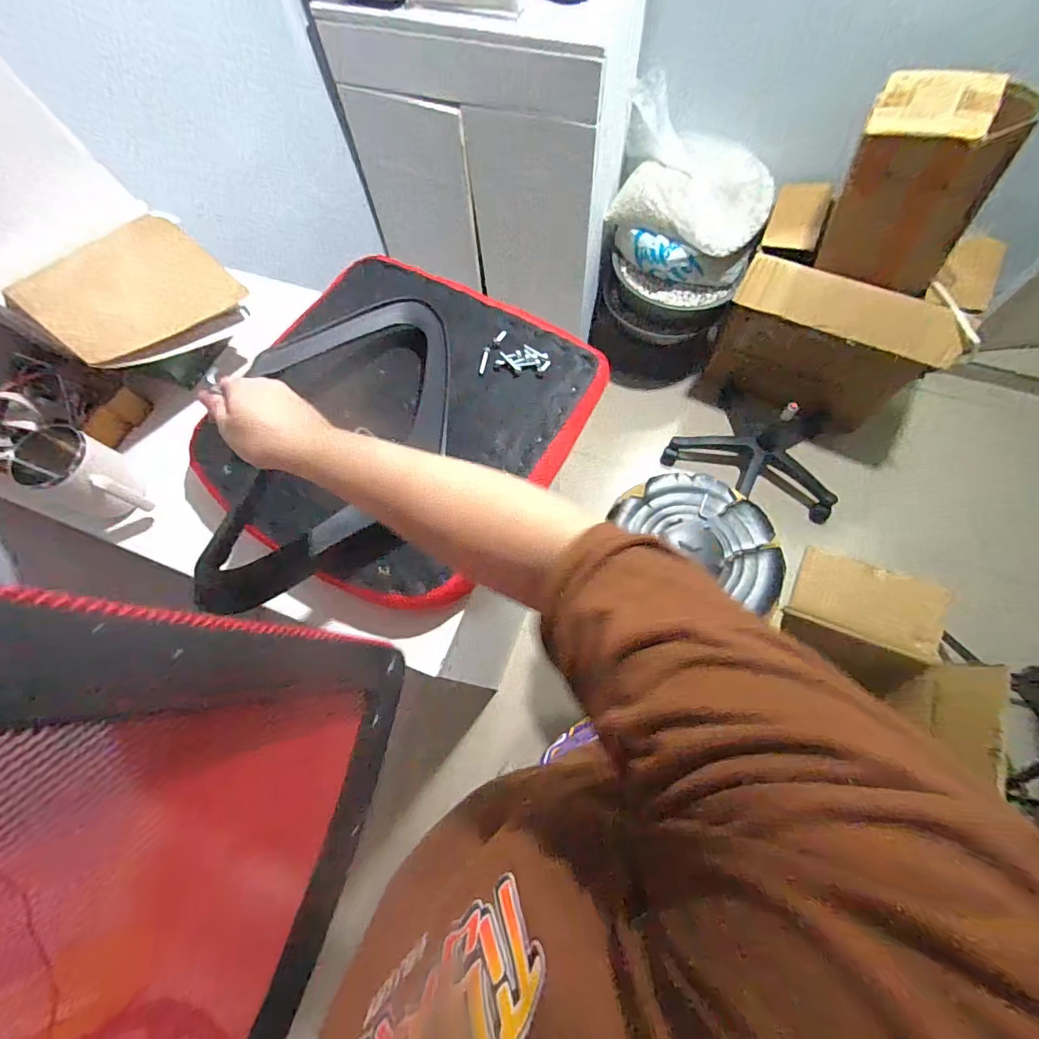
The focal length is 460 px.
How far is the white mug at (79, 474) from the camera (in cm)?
60.2
